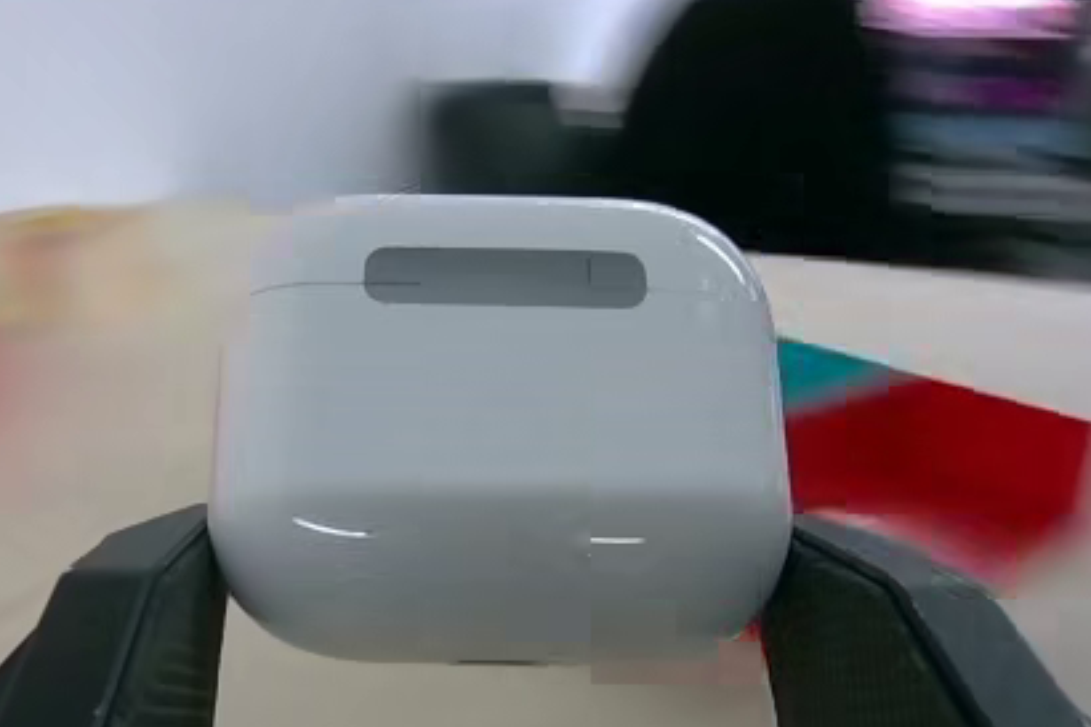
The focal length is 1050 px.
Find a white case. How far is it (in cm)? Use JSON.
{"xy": [501, 451], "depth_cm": 8.8}
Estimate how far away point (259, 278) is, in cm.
9.4
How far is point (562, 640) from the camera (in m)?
0.09
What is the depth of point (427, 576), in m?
0.09
